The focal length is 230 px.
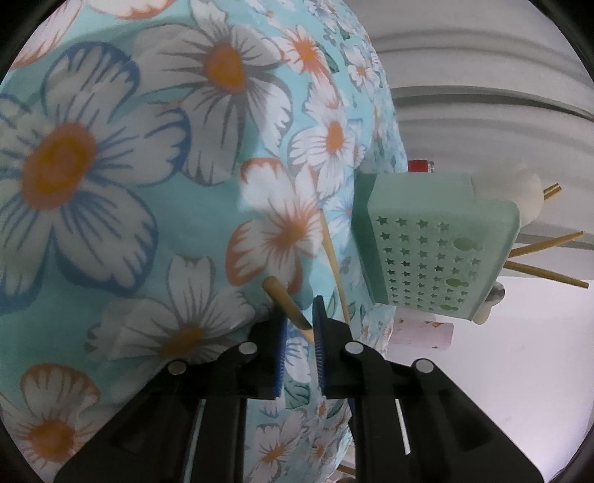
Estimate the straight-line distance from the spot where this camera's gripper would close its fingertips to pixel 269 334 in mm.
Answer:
44

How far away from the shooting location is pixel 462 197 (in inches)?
5.22

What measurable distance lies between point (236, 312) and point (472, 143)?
4.511ft

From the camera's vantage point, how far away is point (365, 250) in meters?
0.203

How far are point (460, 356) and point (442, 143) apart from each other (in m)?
1.476

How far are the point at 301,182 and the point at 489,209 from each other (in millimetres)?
133

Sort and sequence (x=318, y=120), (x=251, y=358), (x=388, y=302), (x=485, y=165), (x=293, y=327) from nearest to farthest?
1. (x=251, y=358)
2. (x=318, y=120)
3. (x=293, y=327)
4. (x=388, y=302)
5. (x=485, y=165)

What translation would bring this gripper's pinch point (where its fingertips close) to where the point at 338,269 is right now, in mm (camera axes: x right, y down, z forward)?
(28, -22, 21)

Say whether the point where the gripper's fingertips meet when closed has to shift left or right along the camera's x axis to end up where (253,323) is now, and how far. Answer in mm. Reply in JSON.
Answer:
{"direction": "left", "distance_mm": 18}

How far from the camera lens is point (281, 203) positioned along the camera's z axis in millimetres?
95

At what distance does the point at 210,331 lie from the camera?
72 millimetres

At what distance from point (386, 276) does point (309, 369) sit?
0.137m

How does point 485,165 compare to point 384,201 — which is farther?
point 485,165

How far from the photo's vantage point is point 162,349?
0.057 m

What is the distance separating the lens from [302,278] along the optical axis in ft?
0.393

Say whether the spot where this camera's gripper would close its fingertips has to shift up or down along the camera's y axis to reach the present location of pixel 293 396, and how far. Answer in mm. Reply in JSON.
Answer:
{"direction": "down", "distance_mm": 60}

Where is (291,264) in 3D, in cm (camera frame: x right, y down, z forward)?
(-0.2, 0.7, 11.0)

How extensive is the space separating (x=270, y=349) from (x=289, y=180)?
0.226ft

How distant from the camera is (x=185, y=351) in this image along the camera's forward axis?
0.065m

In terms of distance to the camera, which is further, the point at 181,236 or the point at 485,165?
the point at 485,165

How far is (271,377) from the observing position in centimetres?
6.7

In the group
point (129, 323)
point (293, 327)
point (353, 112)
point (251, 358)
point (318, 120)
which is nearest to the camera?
point (129, 323)

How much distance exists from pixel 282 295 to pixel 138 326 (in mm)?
61

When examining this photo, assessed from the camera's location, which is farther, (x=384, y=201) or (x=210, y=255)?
(x=384, y=201)

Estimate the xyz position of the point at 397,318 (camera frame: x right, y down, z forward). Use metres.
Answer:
(0.759, 0.514, 1.553)

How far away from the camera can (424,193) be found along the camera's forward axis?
0.500ft

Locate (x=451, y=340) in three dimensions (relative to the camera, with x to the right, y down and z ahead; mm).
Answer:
(1070, 627, 1227)
